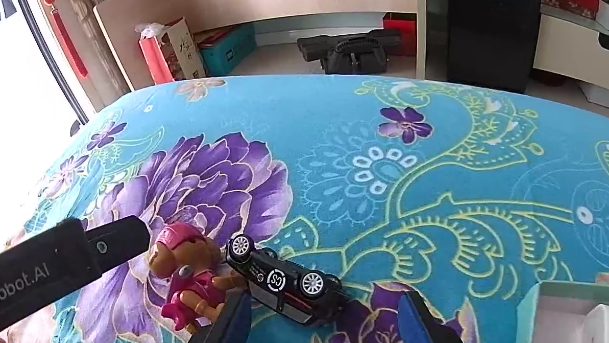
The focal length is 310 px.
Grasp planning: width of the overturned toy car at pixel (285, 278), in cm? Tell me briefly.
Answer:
The overturned toy car at pixel (285, 278) measures 2.6 cm across.
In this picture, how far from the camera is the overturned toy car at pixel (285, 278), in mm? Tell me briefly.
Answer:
Looking through the camera, the overturned toy car at pixel (285, 278) is about 146 mm away.
